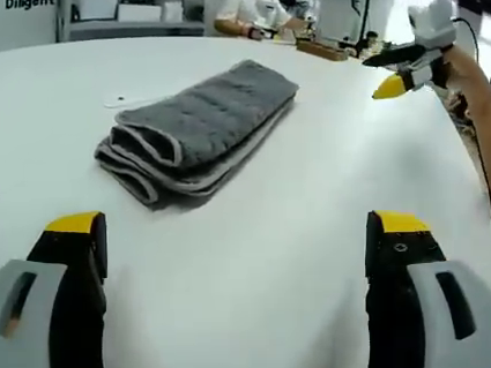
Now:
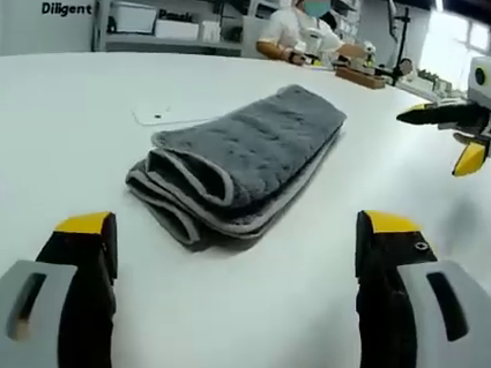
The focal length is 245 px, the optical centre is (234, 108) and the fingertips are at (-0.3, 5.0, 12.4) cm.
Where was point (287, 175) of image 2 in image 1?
[234, 141]
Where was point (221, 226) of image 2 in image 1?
[175, 185]
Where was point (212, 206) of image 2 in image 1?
[166, 168]
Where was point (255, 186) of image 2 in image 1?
[202, 149]
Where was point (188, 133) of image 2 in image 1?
[147, 110]
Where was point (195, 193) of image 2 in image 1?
[152, 159]
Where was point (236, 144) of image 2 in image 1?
[188, 116]
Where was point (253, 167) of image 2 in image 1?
[202, 134]
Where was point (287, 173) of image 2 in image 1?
[234, 139]
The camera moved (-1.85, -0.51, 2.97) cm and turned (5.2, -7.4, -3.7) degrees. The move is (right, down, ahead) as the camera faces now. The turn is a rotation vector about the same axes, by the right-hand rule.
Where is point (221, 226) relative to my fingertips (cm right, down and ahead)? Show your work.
Match in image 1: (175, 185)
Lens distortion: too large to triangulate
Estimated depth ≈ 15.3 cm
Right of the camera ≈ -0.9 cm
Down from the camera ≈ 8.1 cm
Offset = (right, down, depth) - fingertips = (-0.9, 8.1, 15.3) - (-0.3, 5.0, 12.4) = (-0.6, 3.1, 2.9) cm
Between the fingers? no
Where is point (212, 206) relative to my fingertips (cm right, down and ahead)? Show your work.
Match in image 1: (166, 168)
Lens distortion: too large to triangulate
Estimated depth ≈ 16.4 cm
Right of the camera ≈ -1.6 cm
Down from the camera ≈ 7.0 cm
Offset = (right, down, depth) - fingertips = (-1.6, 7.0, 16.4) - (-0.3, 5.0, 12.4) = (-1.3, 2.0, 4.0) cm
Between the fingers? no
